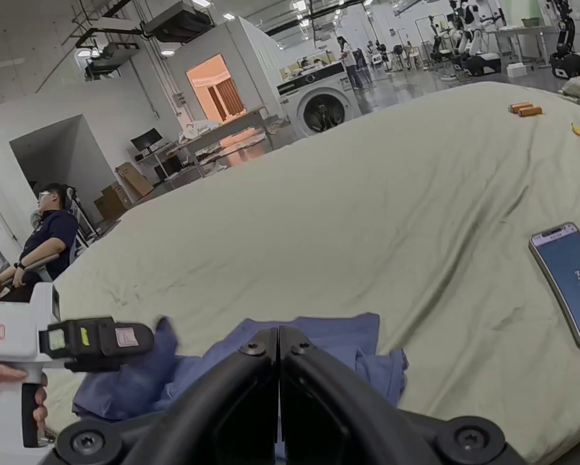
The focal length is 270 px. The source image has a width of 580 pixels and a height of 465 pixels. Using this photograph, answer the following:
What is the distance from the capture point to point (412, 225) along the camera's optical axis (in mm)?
374

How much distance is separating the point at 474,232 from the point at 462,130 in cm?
41.2

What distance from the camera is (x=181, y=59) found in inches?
233.69

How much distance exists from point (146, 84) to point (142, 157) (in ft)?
6.792

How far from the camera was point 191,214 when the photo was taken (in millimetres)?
823

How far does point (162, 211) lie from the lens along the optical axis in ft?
3.326

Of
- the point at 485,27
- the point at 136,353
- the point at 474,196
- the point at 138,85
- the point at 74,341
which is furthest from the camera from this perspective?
the point at 138,85

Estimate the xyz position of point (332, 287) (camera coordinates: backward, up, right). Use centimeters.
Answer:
(-34.7, -7.1, 5.5)

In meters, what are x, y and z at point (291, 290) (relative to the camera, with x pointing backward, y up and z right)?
(-0.371, -0.080, 0.002)

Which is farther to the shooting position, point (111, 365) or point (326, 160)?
point (326, 160)

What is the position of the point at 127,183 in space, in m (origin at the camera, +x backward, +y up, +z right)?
(-5.200, 1.019, -3.549)

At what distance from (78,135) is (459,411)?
6789 mm

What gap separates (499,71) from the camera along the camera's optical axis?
3.147 m

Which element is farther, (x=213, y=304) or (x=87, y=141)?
(x=87, y=141)

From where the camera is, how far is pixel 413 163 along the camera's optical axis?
52.7 cm

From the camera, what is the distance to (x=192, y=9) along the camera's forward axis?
4541mm

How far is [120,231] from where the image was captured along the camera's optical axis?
1.042 meters

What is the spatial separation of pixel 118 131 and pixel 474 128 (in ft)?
22.055

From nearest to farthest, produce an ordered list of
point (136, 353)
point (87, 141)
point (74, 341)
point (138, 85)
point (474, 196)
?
1. point (74, 341)
2. point (136, 353)
3. point (474, 196)
4. point (87, 141)
5. point (138, 85)

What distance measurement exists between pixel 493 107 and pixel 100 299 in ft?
3.965

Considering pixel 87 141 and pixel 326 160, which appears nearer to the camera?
pixel 326 160

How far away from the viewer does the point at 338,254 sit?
39.3 cm

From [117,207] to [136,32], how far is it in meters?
4.095
